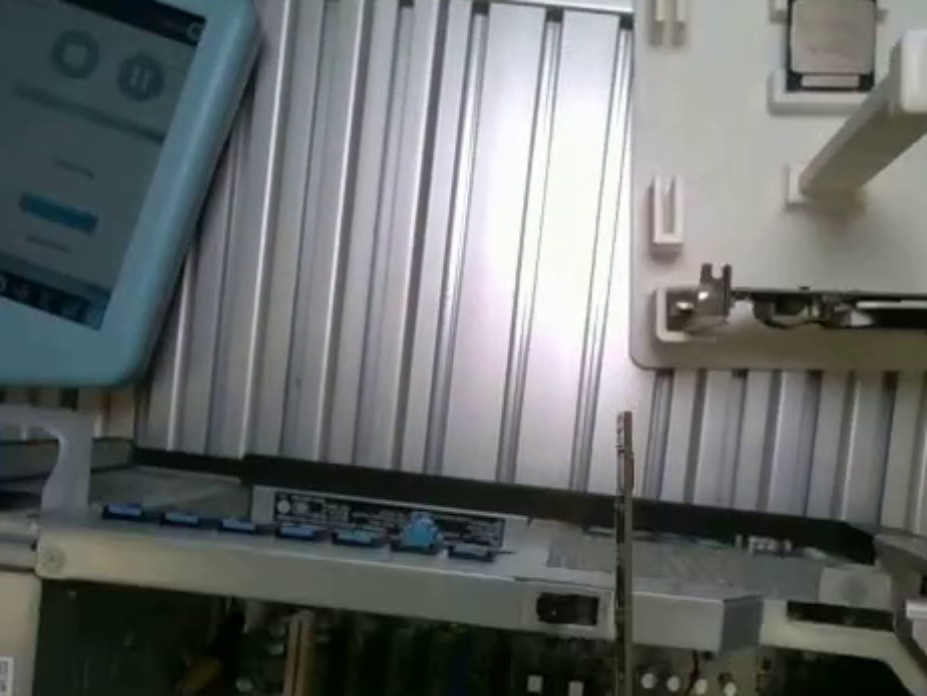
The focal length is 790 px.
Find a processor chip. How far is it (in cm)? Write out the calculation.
Location: (829, 41)
Endpoints: (785, 39), (875, 39)
Size in pixels = 875 - 785 = 90 px
Real size ≈ 4.5 cm
Depth = focal length × real size / size in pixels = 790 × 4.5 / 90 = 39.5 cm
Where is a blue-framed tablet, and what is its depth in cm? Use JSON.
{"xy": [49, 151], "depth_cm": 39.0}
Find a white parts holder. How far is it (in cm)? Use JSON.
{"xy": [733, 191], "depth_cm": 40.9}
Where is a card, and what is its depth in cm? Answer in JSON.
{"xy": [873, 313], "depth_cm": 34.0}
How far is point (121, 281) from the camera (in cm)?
38.7
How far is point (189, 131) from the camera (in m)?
0.388
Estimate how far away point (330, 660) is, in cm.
40.5
